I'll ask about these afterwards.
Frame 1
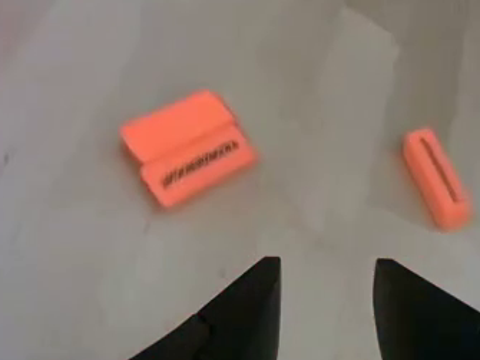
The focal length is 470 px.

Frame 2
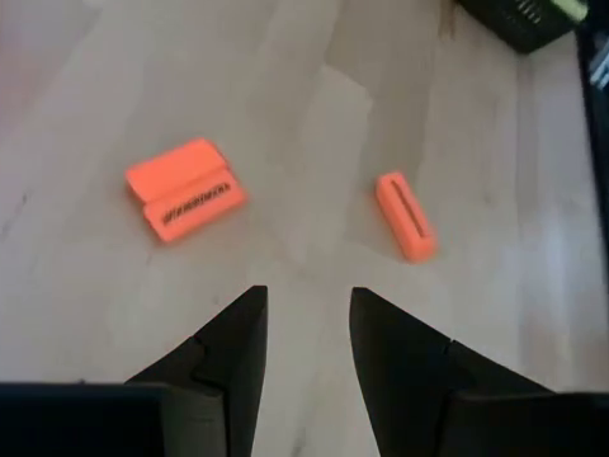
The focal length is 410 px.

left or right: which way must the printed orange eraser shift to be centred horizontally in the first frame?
left
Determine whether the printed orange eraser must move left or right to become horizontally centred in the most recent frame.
left
